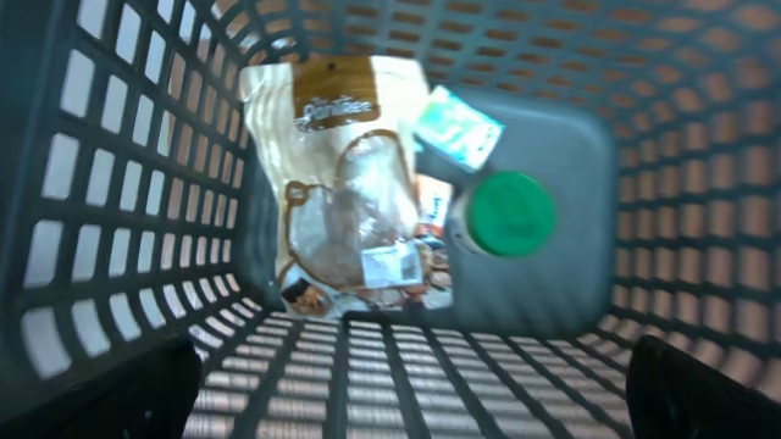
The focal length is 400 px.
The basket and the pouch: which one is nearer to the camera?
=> the basket
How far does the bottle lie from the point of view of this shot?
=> ~302 mm
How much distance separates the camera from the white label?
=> ~336 mm
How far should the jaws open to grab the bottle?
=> ~84 mm
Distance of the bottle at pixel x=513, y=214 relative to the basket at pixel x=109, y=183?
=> ~255 mm
